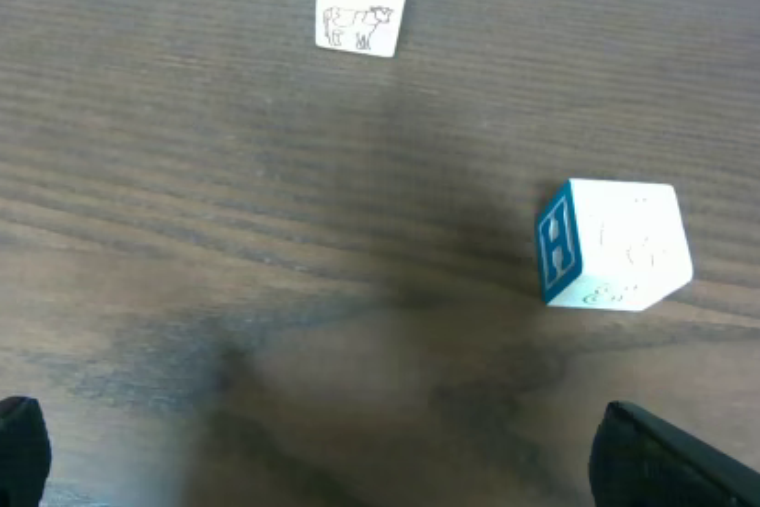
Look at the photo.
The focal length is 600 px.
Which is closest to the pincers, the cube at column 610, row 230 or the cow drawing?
cube
